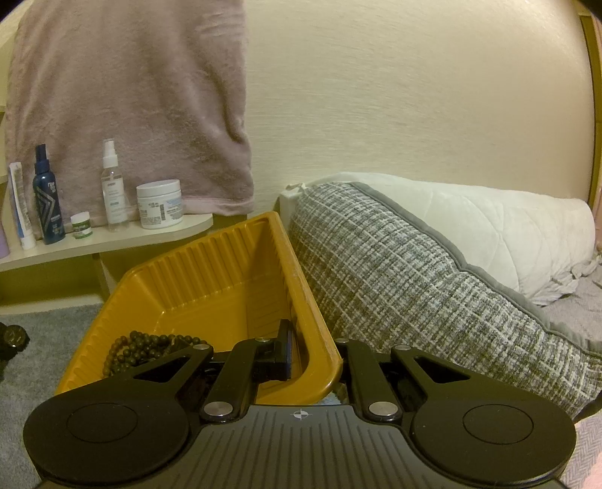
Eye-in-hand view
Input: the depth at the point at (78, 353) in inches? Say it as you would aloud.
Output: six inches
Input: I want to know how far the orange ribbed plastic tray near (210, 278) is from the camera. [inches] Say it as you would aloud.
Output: thirteen inches
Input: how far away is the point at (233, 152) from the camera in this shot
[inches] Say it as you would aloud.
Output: fifteen inches
